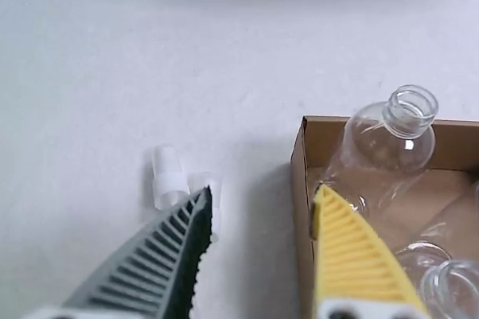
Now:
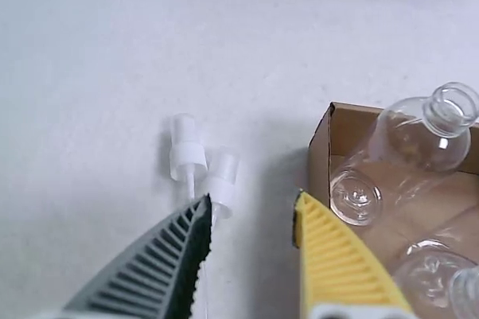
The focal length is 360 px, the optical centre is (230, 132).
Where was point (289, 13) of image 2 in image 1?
[258, 36]
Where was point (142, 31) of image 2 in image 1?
[117, 68]
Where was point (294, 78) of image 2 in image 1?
[270, 97]
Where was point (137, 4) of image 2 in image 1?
[111, 43]
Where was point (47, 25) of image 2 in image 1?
[24, 72]
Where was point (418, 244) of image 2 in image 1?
[408, 247]
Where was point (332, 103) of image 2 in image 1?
[304, 117]
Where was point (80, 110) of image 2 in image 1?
[62, 151]
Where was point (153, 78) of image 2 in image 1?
[132, 112]
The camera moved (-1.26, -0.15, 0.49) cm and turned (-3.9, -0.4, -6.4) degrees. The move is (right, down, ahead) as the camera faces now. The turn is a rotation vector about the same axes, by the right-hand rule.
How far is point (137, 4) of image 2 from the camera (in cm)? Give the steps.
In image 1: (111, 43)
Lens distortion: small
With the camera's turn undone = (111, 43) rotated by (3.9, 0.4, 6.4) degrees = (124, 4)
Shift in x = 124 - 137 = -13 px
Pixels from centre = 124 - 230 = -106 px
Depth = (focal length * move right - pixels from centre * move ahead) / shift = (360 * (-1.26) - (-106) * 0.49) / (-13) = (-453.6 - (-51.94)) / (-13) = -401.66 / (-13) = 30.9 cm
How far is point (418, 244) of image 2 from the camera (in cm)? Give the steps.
In image 1: (408, 247)
Lens distortion: small
With the camera's turn undone = (408, 247) rotated by (3.9, 0.4, 6.4) degrees = (395, 240)
Shift in x = 395 - 418 = -23 px
Pixels from centre = 395 - 230 = 165 px
Depth = (focal length * move right - pixels from centre * move ahead) / shift = (360 * (-1.26) - 165 * 0.49) / (-23) = (-453.6 - 80.85) / (-23) = -534.45 / (-23) = 23.2 cm
